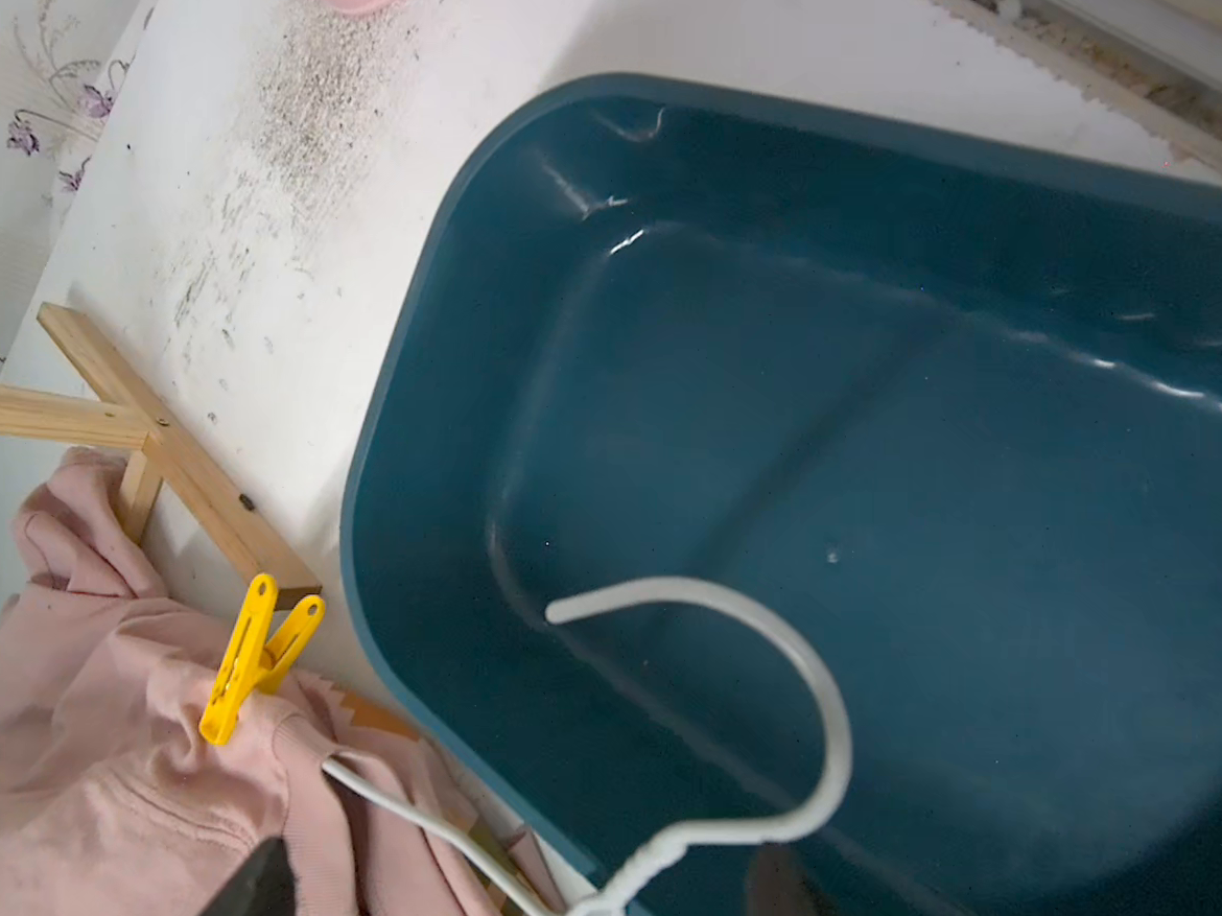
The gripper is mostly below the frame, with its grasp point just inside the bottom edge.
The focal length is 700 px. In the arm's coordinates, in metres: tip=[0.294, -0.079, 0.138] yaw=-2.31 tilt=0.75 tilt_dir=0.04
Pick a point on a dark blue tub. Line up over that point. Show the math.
Dark blue tub: at (1081, 428)
Spot straight below the gripper: (765, 687)
Error right in the image ≈ 0.074 m
Error up in the image ≈ 0.066 m
Image right, in the arm's axes = (cos(yaw), sin(yaw)) = (cos(-2.31), sin(-2.31)) = (-0.674, -0.739)
Image up, in the arm's axes = (-sin(yaw), cos(yaw)) = (0.739, -0.674)
Move = error right · image right + error up · image up = 0.074 · (-0.674, -0.739) + 0.066 · (0.739, -0.674) = (-0.001, -0.099) m
Target = tip + move = (0.294, -0.079) + (-0.001, -0.099) = (0.293, -0.178) m
Length of the move = √((-0.001)² + (-0.099)²) = 0.099 m
Lined up to begin with (within 0.02 m)? 0.099 ≥ 0.02, so no
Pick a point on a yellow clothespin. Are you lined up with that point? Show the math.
Yellow clothespin: at (259, 655)
Spot straight below the gripper: (765, 687)
Error right in the image ≈ -0.156 m
Error up in the image ≈ -0.001 m
Image right, in the arm's axes = (cos(yaw), sin(yaw)) = (cos(-2.31), sin(-2.31)) = (-0.674, -0.739)
Image up, in the arm's axes = (-sin(yaw), cos(yaw)) = (0.739, -0.674)
Move = error right · image right + error up · image up = -0.156 · (-0.674, -0.739) + (-0.001) · (0.739, -0.674) = (0.104, 0.116) m
Target = tip + move = (0.294, -0.079) + (0.104, 0.116) = (0.398, 0.037) m
Length of the move = √(0.104² + 0.116²) = 0.156 m
Lined up (within 0.02 m)? 0.156 ≥ 0.02, so no
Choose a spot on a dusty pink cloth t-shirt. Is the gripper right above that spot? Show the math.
Dusty pink cloth t-shirt: at (99, 820)
Spot straight below the gripper: (765, 687)
Error right in the image ≈ -0.196 m
Error up in the image ≈ -0.051 m
Image right, in the arm's axes = (cos(yaw), sin(yaw)) = (cos(-2.31), sin(-2.31)) = (-0.674, -0.739)
Image up, in the arm's axes = (-sin(yaw), cos(yaw)) = (0.739, -0.674)
Move = error right · image right + error up · image up = -0.196 · (-0.674, -0.739) + (-0.051) · (0.739, -0.674) = (0.094, 0.179) m
Target = tip + move = (0.294, -0.079) + (0.094, 0.179) = (0.388, 0.100) m
Length of the move = √(0.094² + 0.179²) = 0.202 m
Lined up (within 0.02 m)? 0.202 ≥ 0.02, so no
